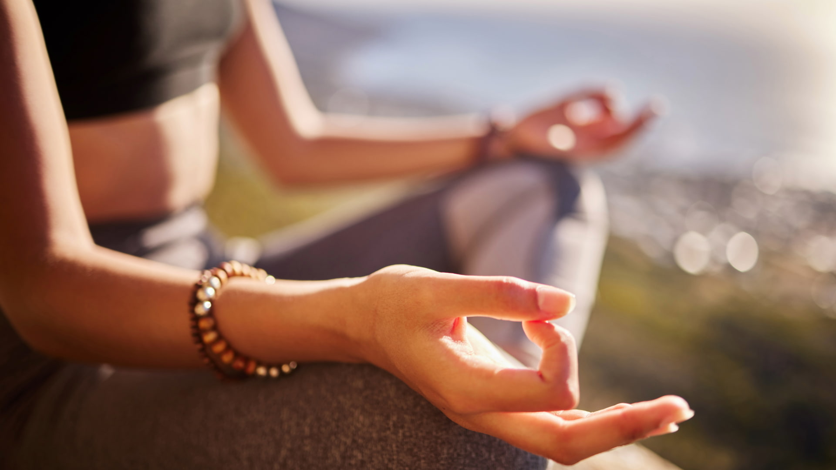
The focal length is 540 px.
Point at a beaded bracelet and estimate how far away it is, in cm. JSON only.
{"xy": [210, 330], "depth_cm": 29.3}
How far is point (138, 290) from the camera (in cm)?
29.5
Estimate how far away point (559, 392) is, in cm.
21.7
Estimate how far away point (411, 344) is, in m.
0.24
